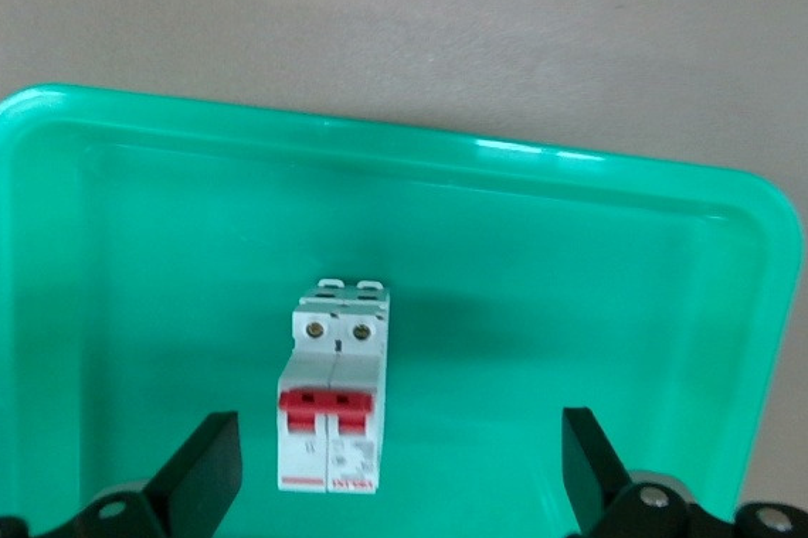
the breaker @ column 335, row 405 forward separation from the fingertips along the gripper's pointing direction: 0.02 meters.
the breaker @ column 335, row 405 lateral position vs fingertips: Left: 0.02 meters.
